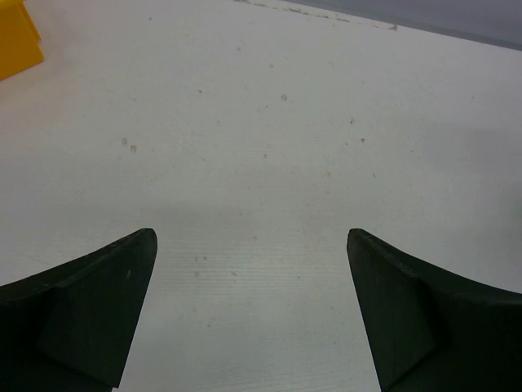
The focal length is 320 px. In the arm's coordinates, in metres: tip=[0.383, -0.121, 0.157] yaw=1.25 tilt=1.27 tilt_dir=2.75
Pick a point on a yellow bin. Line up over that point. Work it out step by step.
Yellow bin: at (20, 53)
Going straight down, the gripper lands at: (214, 294)
Offset right in the image ≈ -0.199 m
Offset up in the image ≈ 0.209 m
Image right, in the arm's axes = (cos(yaw), sin(yaw)) = (cos(1.25), sin(1.25)) = (0.315, 0.949)
Image up, in the arm's axes = (-sin(yaw), cos(yaw)) = (-0.949, 0.315)
Move = offset right · image right + offset up · image up = -0.199 · (0.315, 0.949) + 0.209 · (-0.949, 0.315) = (-0.261, -0.123) m
Goal = tip + move = (0.383, -0.121) + (-0.261, -0.123) = (0.122, -0.244) m
Length of the move = √((-0.261)² + (-0.123)²) = 0.289 m
Lined up already (within 0.02 m)? 0.289 ≥ 0.02, so no
